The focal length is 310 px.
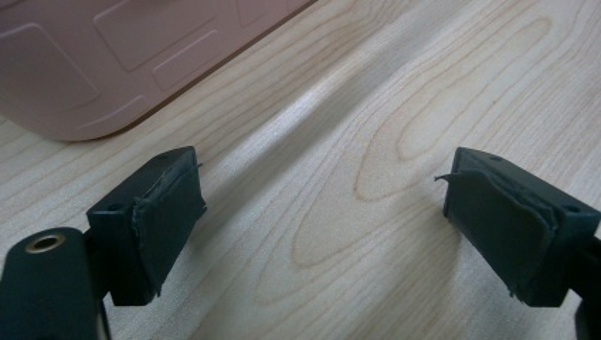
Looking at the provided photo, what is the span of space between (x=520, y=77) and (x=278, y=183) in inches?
4.37

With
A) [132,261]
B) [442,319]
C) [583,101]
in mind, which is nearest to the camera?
[132,261]

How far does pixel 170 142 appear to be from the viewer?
114 mm

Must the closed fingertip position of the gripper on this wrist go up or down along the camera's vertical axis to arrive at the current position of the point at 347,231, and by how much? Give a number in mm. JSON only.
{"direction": "down", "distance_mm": 18}

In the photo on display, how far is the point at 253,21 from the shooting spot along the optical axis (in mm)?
121

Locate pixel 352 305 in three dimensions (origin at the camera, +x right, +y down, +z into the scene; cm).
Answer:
(1.6, 4.1, 9.3)

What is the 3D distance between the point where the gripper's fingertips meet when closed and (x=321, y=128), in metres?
0.019

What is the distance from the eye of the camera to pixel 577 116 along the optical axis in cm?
12.0

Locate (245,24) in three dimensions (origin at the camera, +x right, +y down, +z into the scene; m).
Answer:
(-0.021, -0.057, 0.119)

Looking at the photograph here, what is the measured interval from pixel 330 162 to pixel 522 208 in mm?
60

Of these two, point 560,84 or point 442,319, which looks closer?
point 442,319

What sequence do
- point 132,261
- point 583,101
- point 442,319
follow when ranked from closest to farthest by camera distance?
point 132,261
point 442,319
point 583,101

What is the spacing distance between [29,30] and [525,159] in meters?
0.155

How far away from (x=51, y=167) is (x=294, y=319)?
0.100 metres

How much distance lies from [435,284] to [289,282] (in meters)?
0.045

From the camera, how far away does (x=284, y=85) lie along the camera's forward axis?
4.93 inches

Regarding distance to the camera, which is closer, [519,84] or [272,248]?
[272,248]

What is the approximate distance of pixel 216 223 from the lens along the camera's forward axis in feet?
0.336

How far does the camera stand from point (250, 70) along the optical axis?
0.421 ft

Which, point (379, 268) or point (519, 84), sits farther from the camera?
point (519, 84)

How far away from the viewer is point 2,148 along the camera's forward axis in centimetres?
11.2

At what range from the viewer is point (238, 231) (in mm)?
101

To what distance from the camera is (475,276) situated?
96 mm

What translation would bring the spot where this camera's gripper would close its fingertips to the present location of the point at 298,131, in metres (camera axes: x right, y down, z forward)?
(-0.011, -0.017, 0.005)

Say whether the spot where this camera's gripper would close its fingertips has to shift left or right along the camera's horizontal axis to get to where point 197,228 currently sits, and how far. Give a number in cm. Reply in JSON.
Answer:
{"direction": "left", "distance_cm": 4.4}

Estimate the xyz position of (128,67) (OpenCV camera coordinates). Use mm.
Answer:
(-54, -32, 95)

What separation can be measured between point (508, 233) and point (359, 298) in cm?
4.5
